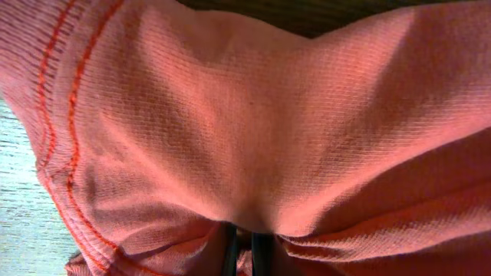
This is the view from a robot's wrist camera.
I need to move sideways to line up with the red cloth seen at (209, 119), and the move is 0.011 m left.
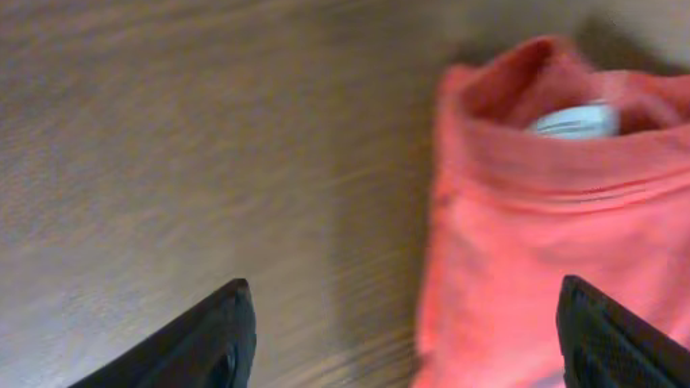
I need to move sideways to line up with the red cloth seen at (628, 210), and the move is 0.093 m right.
